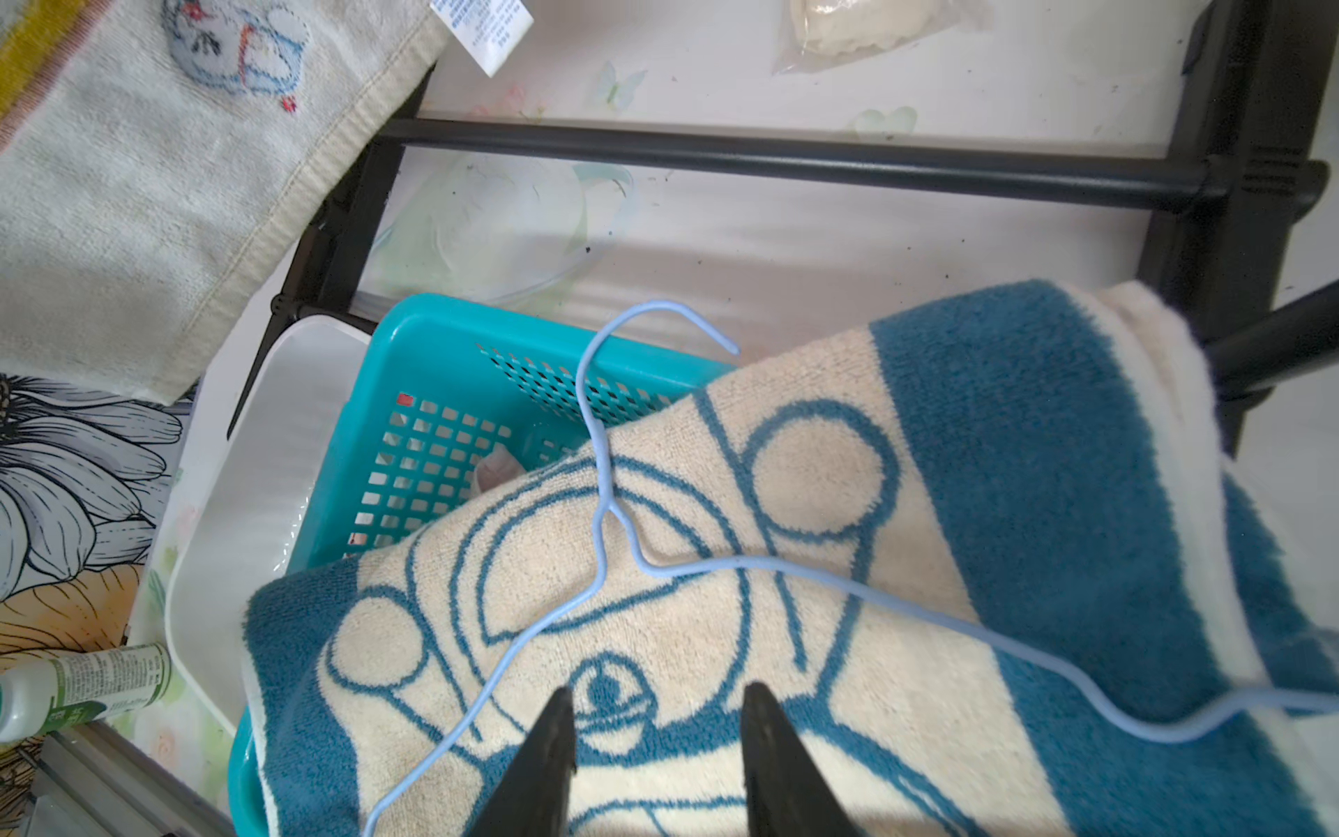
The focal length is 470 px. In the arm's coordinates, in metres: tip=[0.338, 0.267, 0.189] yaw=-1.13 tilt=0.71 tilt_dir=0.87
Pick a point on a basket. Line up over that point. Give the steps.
Basket: pixel (467, 379)
Spot straight below the gripper: (731, 631)
Offset right in the picture ≈ -0.160 m
Offset up in the picture ≈ 0.111 m
Picture right, in the arm's axes = (cos(yaw), sin(yaw)) = (cos(-1.13), sin(-1.13)) = (0.427, -0.904)
Picture up, in the arm's axes = (-sin(yaw), cos(yaw)) = (0.904, 0.427)
Move = offset right × picture right + offset up × picture up = -0.160 × (0.427, -0.904) + 0.111 × (0.904, 0.427) = (0.032, 0.192) m
Target = tip + move = (0.338, 0.267) + (0.032, 0.192) = (0.370, 0.459) m
Length of the move = √(0.032² + 0.192²) = 0.195 m
Already lined up (within 0.02 m)? 0.195 ≥ 0.02, so no
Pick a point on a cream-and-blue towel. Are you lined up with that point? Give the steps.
Cream-and-blue towel: pixel (973, 455)
Spot straight below the gripper: (731, 631)
Offset right in the picture ≈ 0.072 m
Offset up in the picture ≈ 0.051 m
Picture right, in the arm's axes = (cos(yaw), sin(yaw)) = (cos(-1.13), sin(-1.13)) = (0.427, -0.904)
Picture up, in the arm's axes = (-sin(yaw), cos(yaw)) = (0.904, 0.427)
Move = offset right × picture right + offset up × picture up = 0.072 × (0.427, -0.904) + 0.051 × (0.904, 0.427) = (0.077, -0.043) m
Target = tip + move = (0.338, 0.267) + (0.077, -0.043) = (0.415, 0.224) m
Length of the move = √(0.077² + (-0.043)²) = 0.088 m
Lined up (within 0.02 m)? 0.088 ≥ 0.02, so no
